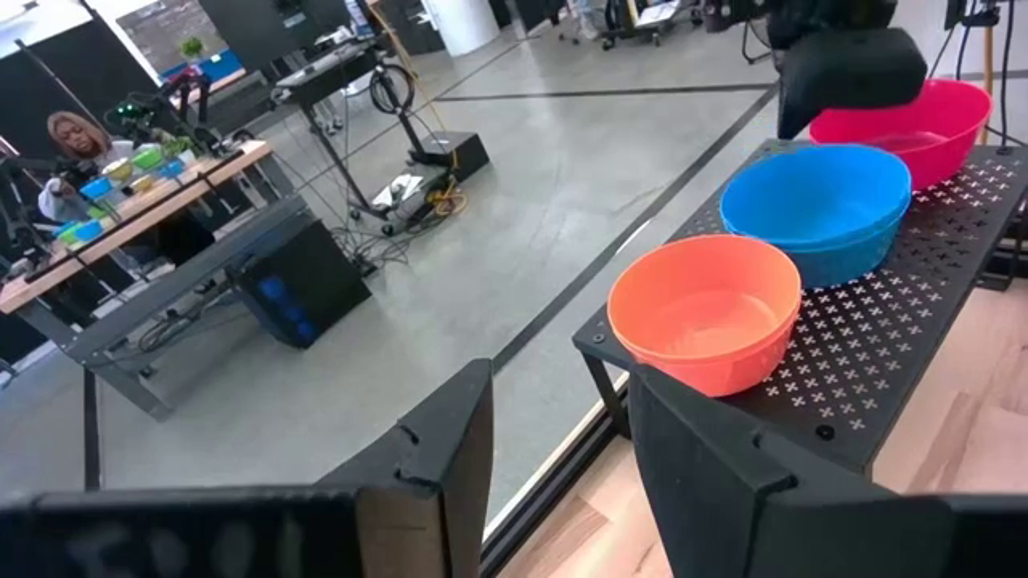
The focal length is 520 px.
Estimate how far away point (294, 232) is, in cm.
237.8
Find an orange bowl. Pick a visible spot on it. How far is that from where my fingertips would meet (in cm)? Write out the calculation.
Where the fingertips would meet: at (566, 384), depth ~ 11.0 cm
Orange bowl: at (709, 313), depth ~ 37.2 cm
Forward = object depth - fingertip depth = 37.2 - 11.0 = 26.2 cm
Right of the fingertips ~ 12.6 cm
Down from the fingertips ~ -0.5 cm
Distance = sqrt(forward**2 + right**2 + down**2) = sqrt(26.2**2 + 12.6**2 + (-0.5)**2) = 29.1 cm
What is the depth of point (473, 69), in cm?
518.1
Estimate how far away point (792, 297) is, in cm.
30.4
